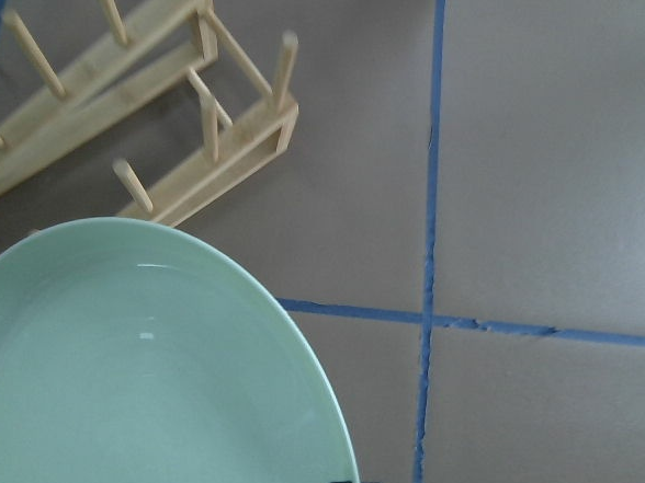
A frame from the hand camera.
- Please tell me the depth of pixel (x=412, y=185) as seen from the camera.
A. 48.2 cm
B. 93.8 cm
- A
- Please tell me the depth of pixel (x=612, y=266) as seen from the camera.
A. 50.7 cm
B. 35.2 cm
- A
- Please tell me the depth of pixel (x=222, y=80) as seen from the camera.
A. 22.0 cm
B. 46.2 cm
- B
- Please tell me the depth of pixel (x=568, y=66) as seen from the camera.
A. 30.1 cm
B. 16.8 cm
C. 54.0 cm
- C
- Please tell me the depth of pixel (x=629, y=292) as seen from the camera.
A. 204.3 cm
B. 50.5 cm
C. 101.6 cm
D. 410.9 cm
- B
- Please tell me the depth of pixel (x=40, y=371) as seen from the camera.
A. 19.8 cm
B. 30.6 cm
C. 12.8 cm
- A
